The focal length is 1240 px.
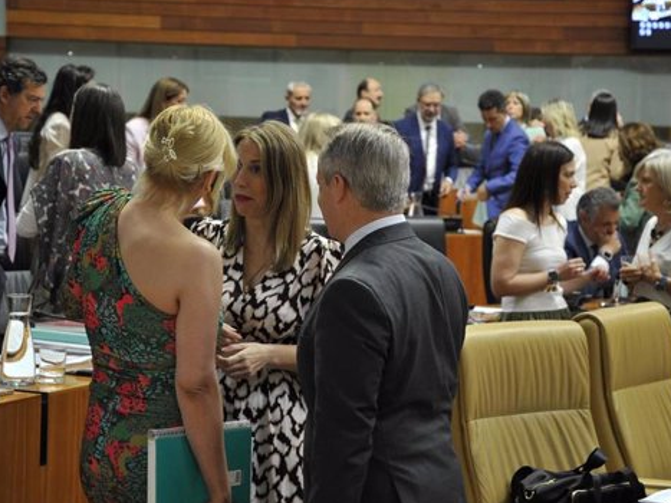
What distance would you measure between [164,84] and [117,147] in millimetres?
1510

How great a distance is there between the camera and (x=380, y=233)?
231 centimetres

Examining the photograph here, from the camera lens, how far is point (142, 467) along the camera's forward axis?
8.28ft

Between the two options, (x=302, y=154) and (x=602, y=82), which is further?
(x=602, y=82)

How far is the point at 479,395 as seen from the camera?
10.3 feet

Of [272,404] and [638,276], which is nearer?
[272,404]

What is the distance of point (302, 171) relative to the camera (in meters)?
3.00

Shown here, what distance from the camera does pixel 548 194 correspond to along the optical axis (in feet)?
14.1

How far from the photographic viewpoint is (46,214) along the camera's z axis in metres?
4.37

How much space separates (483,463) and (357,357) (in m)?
1.07

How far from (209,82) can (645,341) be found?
324 inches

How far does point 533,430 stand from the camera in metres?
3.29

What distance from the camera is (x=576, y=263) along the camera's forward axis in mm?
4306

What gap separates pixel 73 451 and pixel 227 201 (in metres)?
3.07

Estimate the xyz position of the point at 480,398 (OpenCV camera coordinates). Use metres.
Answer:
(0.37, 0.37, 3.15)

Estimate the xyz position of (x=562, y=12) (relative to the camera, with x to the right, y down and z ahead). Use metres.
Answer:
(2.15, -2.27, 11.78)

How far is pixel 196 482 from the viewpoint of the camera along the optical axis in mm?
2525

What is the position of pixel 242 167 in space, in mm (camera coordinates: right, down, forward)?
(-224, -202, 2976)

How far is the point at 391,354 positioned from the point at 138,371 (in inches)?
23.0

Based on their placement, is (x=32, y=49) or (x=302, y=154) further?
(x=32, y=49)

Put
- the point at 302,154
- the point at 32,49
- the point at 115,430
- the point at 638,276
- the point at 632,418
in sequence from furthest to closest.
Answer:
the point at 32,49
the point at 638,276
the point at 632,418
the point at 302,154
the point at 115,430

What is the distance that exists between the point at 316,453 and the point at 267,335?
74 cm

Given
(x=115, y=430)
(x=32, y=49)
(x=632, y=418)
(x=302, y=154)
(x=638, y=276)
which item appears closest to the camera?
(x=115, y=430)
